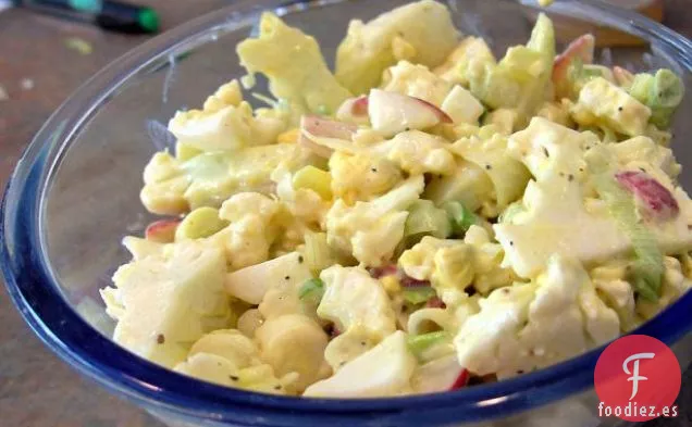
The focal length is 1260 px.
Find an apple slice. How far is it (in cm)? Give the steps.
Position in the image: (267, 277)
Edges: (226, 289), (306, 266)
Size in the image = √((306 − 226)² + (289 − 266)²) = 83 px
Real size ≈ 2.0 cm
Depth = focal length × real size ÷ size in the image = 1260 × 2.0 ÷ 83 = 30.4 cm
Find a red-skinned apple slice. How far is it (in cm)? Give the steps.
Position in the image: (402, 113)
Edges: (368, 109), (450, 118)
Size in the image = √((450 − 368)² + (118 − 109)²) = 82 px
Real size ≈ 2.1 cm
Depth = focal length × real size ÷ size in the image = 1260 × 2.1 ÷ 82 = 32.3 cm
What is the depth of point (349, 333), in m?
0.28
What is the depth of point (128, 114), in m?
0.38
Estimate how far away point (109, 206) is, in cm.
37.5
